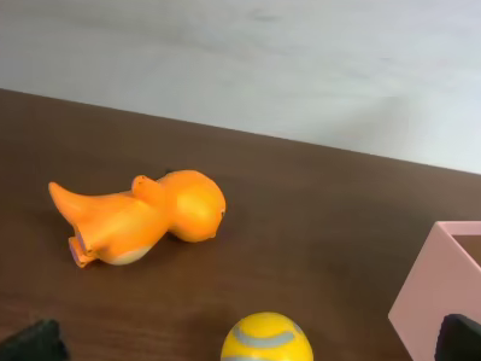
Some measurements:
How far back from the lens is the orange toy at (122, 221) in centimetres? No need to be exact. Format: JSON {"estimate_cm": 31}
Work out where to send the fingers, relative to themselves, to reach the yellow ball toy at (267, 360). (in centimetres) No need to be exact. Format: JSON Count left and up and forward as positive. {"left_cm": -1, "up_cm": -11, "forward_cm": 9}
Looking at the image, how far left or right of the fingertips is the orange toy at (122, 221) in centimetres? No need to be exact. Format: JSON Use signs: + is left. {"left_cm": 10}
